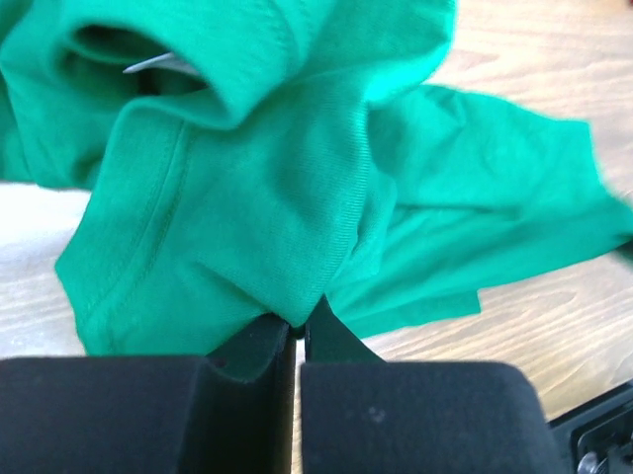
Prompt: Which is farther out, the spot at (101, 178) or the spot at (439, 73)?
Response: spot at (439, 73)

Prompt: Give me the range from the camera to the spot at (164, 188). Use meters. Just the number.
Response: 0.161

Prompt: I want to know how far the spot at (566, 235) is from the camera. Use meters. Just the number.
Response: 0.300

